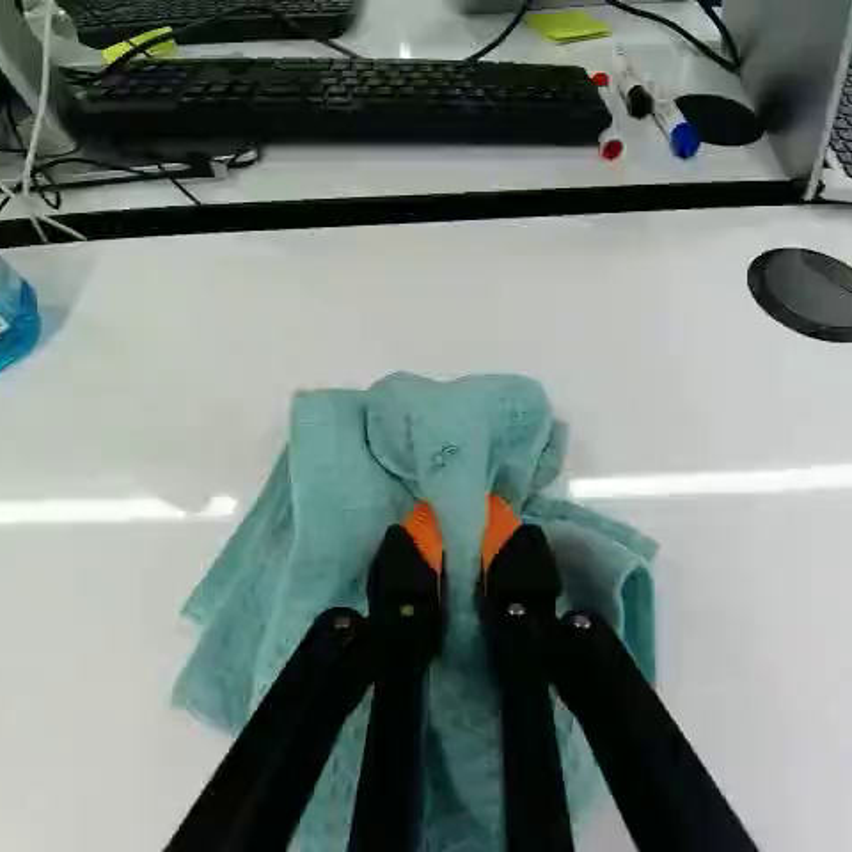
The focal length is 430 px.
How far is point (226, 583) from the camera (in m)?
0.185
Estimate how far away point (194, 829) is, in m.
0.077
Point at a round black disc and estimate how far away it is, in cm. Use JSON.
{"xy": [815, 293], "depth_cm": 28.4}
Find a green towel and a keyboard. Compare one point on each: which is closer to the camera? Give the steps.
Green towel: at (409, 439), depth ≈ 17.2 cm
Keyboard: at (180, 98), depth ≈ 33.0 cm
Compare the depths: 17.2 < 33.0
Closer to the camera: green towel
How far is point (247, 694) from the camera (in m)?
0.168
